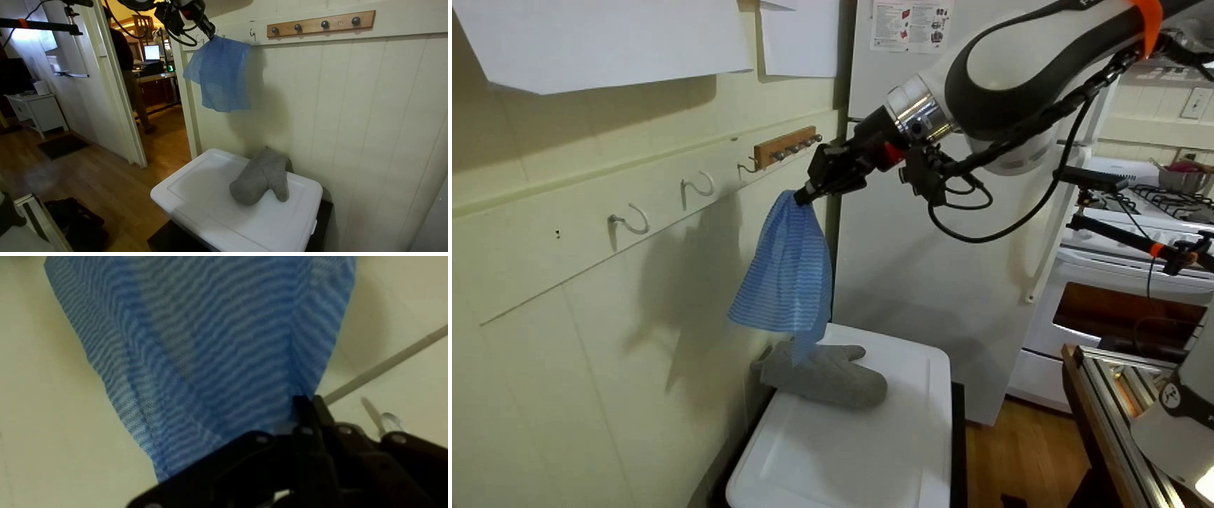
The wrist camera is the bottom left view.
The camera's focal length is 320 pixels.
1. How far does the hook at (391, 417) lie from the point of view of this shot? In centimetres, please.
30.3 cm
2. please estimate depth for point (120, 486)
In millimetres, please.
369 mm
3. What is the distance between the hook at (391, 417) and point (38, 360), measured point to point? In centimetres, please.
45.8 cm
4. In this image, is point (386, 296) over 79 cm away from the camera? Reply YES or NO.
NO
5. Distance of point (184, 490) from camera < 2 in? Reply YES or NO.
NO
